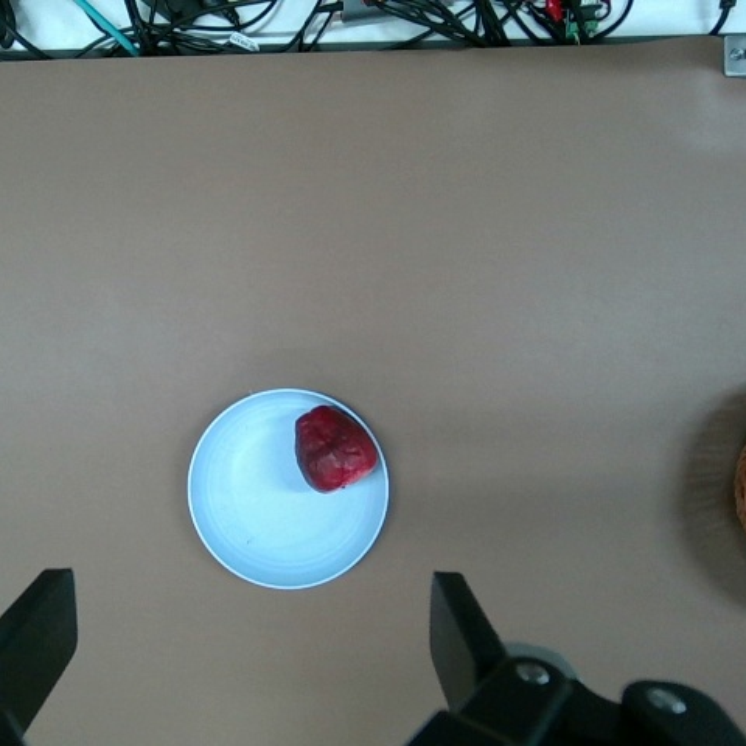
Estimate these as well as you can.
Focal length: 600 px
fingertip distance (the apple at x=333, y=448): 38.2 centimeters
